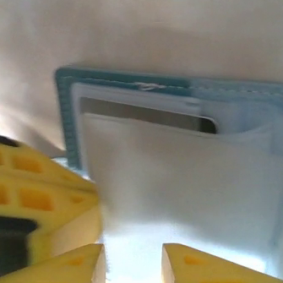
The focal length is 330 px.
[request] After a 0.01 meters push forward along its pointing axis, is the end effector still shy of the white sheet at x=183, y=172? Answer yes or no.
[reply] yes
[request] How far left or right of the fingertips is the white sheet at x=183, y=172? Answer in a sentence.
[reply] The lateral offset of the white sheet at x=183, y=172 from the gripper fingertips is 1.6 centimeters right.
